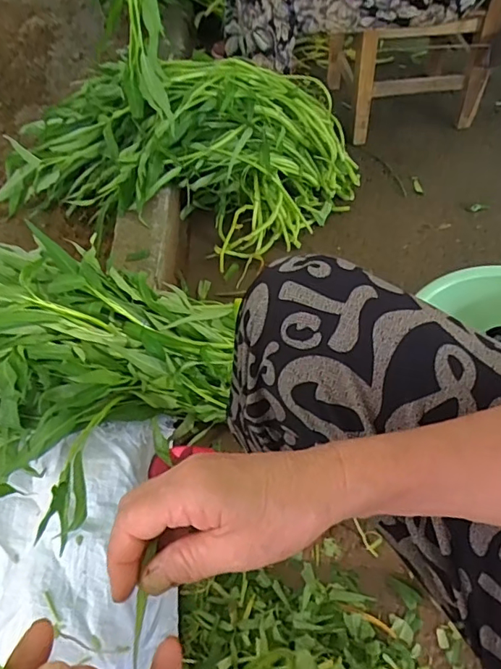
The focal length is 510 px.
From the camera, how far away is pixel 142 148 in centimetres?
95.0

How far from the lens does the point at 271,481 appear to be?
260mm

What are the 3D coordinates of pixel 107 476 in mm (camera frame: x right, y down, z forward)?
(-184, 182, 655)

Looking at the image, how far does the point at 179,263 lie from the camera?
1.047m

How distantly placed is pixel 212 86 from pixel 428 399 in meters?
0.857

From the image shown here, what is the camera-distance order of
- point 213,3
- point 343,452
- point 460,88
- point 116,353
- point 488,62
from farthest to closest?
point 213,3, point 460,88, point 488,62, point 116,353, point 343,452

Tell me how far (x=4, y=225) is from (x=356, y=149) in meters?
0.867

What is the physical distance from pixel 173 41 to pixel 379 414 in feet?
4.560

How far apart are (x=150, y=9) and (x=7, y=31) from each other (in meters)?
1.099

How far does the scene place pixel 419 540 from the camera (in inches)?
13.53

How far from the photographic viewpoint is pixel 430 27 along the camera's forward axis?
44.24 inches

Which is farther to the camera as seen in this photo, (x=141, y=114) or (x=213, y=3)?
(x=213, y=3)

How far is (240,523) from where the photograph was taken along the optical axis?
256 mm

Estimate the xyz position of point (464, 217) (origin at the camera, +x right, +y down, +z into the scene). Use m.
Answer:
(0.471, -0.257, 1.117)

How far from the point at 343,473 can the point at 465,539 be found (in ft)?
0.414

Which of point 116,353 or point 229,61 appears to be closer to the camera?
point 116,353

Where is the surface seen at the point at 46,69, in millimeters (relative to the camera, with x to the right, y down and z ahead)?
(-622, -809, 1559)

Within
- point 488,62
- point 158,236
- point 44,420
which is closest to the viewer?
point 44,420

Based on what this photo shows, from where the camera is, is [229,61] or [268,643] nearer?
[268,643]

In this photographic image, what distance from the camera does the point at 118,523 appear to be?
0.268 m

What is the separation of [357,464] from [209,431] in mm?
585

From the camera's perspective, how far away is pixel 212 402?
2.466 feet

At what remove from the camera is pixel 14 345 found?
642 millimetres
